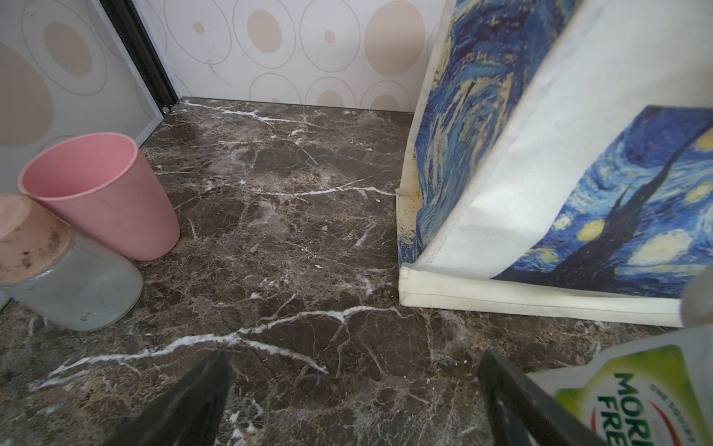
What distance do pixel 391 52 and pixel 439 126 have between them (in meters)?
0.322

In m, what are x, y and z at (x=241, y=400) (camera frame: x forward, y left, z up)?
(0.201, 0.091, -0.135)

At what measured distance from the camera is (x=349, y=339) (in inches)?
9.20

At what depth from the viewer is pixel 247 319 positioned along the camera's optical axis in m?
0.239

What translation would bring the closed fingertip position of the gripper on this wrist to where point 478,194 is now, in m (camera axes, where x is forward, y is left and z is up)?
(0.038, -0.067, 0.064)

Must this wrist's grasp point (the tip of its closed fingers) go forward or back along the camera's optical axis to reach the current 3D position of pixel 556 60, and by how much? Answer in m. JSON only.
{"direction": "back", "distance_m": 0.018}

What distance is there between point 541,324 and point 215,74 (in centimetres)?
62.1

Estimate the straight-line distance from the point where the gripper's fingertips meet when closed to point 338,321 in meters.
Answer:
0.153

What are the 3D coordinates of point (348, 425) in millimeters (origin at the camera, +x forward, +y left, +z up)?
(196, 4, -149)

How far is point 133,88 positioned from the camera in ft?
1.454

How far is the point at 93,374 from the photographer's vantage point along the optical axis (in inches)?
8.13

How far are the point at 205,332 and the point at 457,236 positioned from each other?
23.2 centimetres

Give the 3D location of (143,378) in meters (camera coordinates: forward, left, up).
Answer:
(0.207, 0.174, -0.122)

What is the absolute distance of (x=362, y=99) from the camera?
50.6 centimetres

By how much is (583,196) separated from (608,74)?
69mm

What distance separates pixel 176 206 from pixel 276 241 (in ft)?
0.464

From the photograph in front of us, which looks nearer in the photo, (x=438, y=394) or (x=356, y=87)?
(x=438, y=394)

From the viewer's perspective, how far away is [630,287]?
0.623 feet

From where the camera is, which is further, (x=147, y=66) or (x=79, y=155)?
(x=147, y=66)

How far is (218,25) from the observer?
16.53 inches

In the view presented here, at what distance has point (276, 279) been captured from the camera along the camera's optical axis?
26.4 centimetres

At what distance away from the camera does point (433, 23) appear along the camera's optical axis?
0.415m

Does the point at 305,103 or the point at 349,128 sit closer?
the point at 349,128

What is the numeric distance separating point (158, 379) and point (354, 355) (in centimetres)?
16.4

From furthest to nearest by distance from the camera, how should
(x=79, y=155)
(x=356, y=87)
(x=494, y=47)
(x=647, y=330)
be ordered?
(x=356, y=87) > (x=647, y=330) > (x=79, y=155) > (x=494, y=47)

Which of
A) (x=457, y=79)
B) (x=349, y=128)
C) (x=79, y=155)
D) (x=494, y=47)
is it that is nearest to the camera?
(x=494, y=47)

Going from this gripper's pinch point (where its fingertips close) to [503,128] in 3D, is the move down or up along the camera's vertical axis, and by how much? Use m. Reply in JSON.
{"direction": "up", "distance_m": 0.086}
